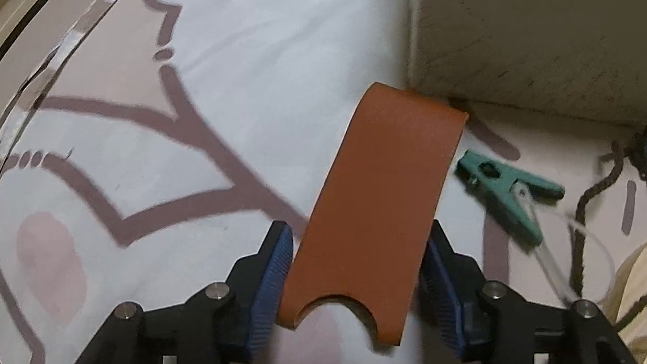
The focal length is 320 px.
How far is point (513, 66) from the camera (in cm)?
13.9
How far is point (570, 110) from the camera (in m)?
0.152
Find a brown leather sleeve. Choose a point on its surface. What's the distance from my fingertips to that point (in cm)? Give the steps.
Where the fingertips would meet: at (351, 231), depth ≈ 13.1 cm
Brown leather sleeve: at (365, 238), depth ≈ 10.3 cm
Forward = object depth - fingertip depth = 10.3 - 13.1 = -2.8 cm
Right of the fingertips ≈ 0.5 cm
Down from the fingertips ≈ -0.5 cm
Total distance = √(forward² + right² + down²) = √((-2.8)² + 0.5² + (-0.5)²) = 2.9 cm
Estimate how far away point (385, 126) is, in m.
0.118
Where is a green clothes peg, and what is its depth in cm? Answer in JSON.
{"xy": [496, 177], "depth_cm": 13.0}
